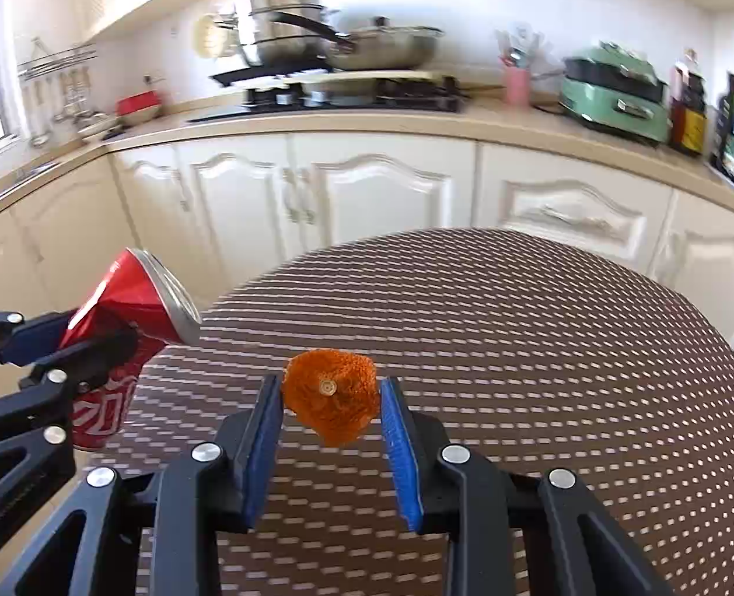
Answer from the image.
Input: Which is the more faraway one, point 539,239 or point 587,112?
Output: point 587,112
Input: Which is the more faraway one, point 385,119 or point 422,265?
Output: point 385,119
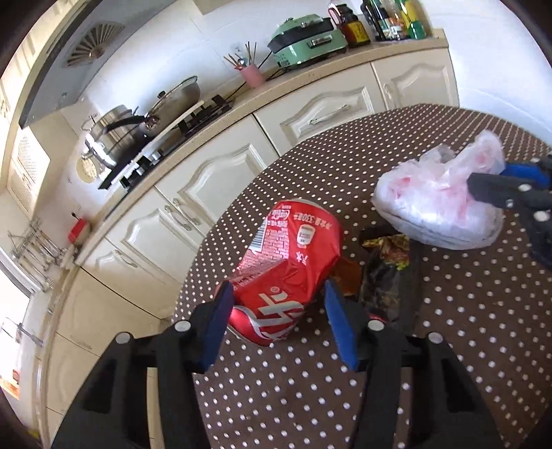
Input: Which is the more faraway one, point 262,282 or point 379,105?
Output: point 379,105
Input: Which is the more faraway one, point 282,322 or point 171,78?
Output: point 171,78
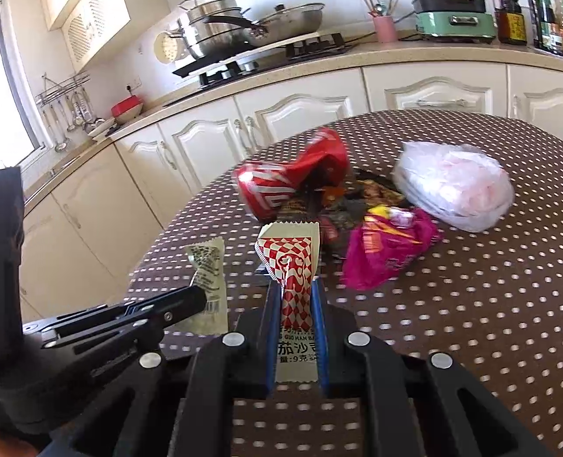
Input: Which is the more faraway one, point 517,268 or point 102,41?
Output: point 102,41
Input: Which is the more faraway one, point 401,301 or point 279,59?
Output: point 279,59
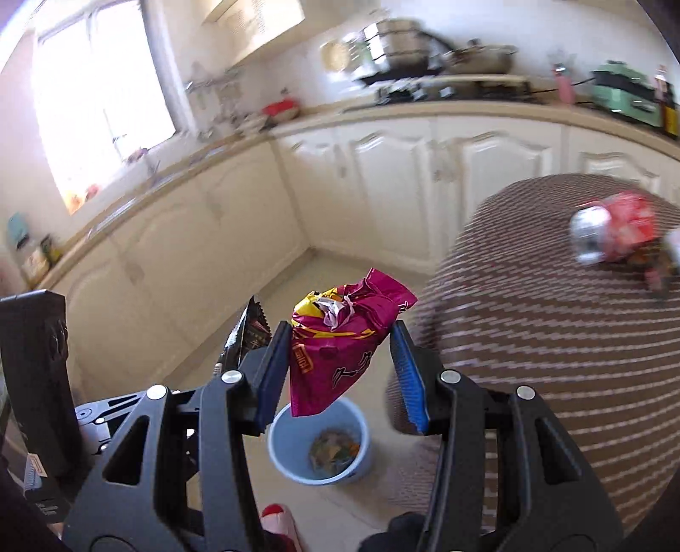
Input: Which is the more faraway one, point 362,245 or point 148,257?
Output: point 362,245
Input: Which is the more faraway one, point 325,84 or point 306,176?
Output: point 325,84
